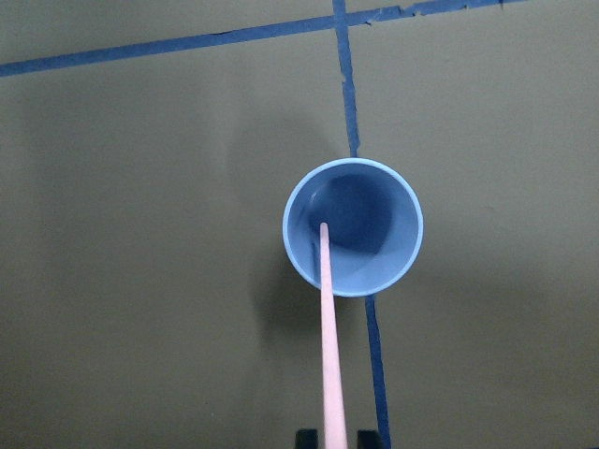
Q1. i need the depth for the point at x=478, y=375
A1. 37.7 centimeters

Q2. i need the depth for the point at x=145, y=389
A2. 38.9 centimeters

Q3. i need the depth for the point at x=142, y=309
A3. 37.9 centimeters

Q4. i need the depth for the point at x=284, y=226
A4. 25.9 centimeters

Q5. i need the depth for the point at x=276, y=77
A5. 35.1 centimeters

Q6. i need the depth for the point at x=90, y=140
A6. 36.2 centimeters

